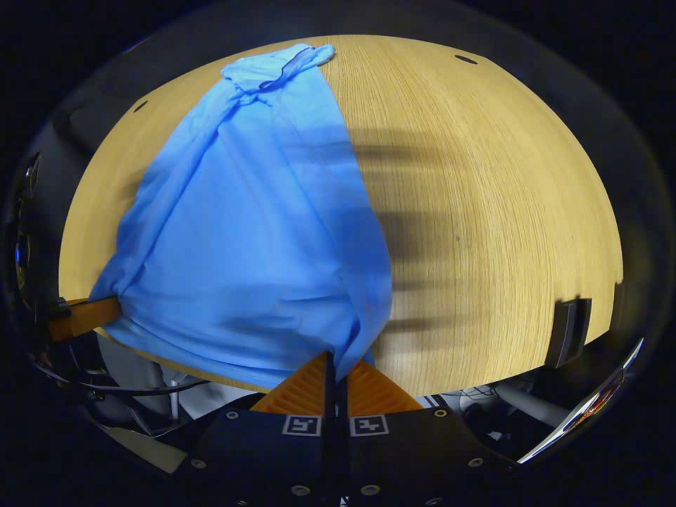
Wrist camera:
1. So is the surface at column 408, row 189 further from the camera than 70 mm, would you say? Write 1 for yes and 0 for no.
1
2. Need to know the nearer one: the surface at column 189, row 185 or the surface at column 427, row 260.
the surface at column 427, row 260
3. I'm trying to tell which is farther from the camera, the surface at column 321, row 134 or the surface at column 420, row 220.
Probably the surface at column 321, row 134.
4. From the camera, how far is the surface at column 443, row 322?
Depth: 138 mm.
5. Under 60 mm from the camera, the surface at column 317, row 324? Write 1 for yes and 0 for no.
0
6. The surface at column 420, row 220 to the surface at column 189, row 185, how far?
approx 215 mm
